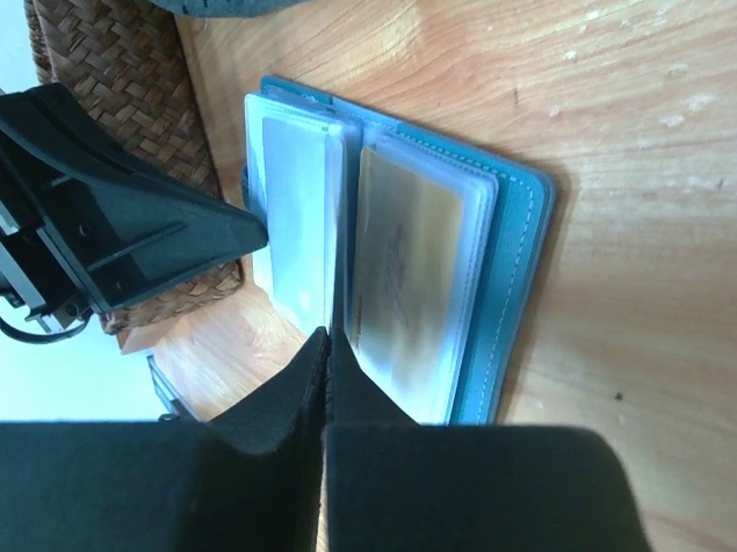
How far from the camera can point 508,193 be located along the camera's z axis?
0.122 meters

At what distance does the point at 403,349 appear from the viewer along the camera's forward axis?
0.559 feet

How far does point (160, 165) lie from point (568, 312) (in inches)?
10.43

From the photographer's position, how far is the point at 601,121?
0.346 feet

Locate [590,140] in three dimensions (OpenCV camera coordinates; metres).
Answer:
(0.048, -0.029, 0.109)

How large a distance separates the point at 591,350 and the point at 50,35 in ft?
1.086

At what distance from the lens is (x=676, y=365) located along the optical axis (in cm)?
10.5

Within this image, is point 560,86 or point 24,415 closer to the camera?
point 560,86

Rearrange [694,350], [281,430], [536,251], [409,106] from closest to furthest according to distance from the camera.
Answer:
[281,430], [694,350], [536,251], [409,106]

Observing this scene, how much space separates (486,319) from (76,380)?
34.27 inches

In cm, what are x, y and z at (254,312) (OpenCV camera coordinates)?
(-7.4, 2.4, 32.4)

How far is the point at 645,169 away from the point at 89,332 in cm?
89.8

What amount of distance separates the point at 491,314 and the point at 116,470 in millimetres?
116

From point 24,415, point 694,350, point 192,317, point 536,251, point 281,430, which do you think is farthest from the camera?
point 24,415

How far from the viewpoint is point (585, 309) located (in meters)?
0.119

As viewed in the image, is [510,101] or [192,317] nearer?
[510,101]

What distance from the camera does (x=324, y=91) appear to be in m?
0.191

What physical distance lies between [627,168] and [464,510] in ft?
0.309

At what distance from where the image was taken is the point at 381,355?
185 mm

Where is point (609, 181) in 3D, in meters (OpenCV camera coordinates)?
(0.051, -0.020, 0.107)

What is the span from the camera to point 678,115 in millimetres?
93

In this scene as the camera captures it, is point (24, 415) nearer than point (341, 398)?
No

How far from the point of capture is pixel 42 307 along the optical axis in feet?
0.685
